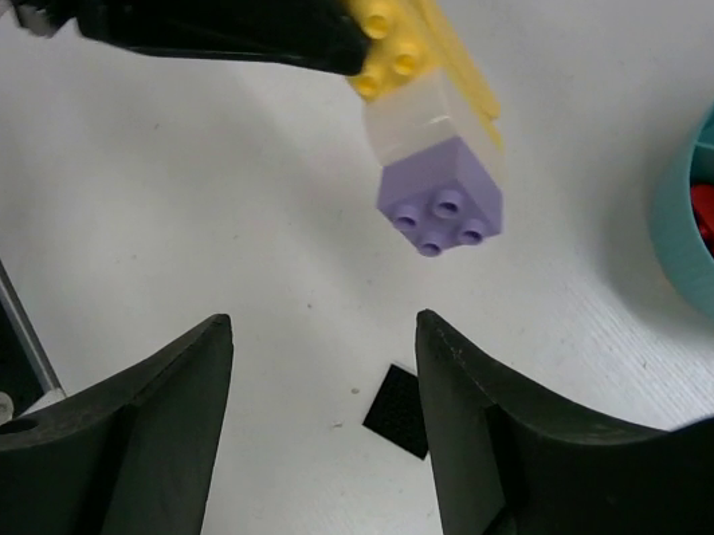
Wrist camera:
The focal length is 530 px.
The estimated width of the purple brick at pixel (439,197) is four centimetres.
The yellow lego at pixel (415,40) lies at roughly seventeen centimetres from the camera.
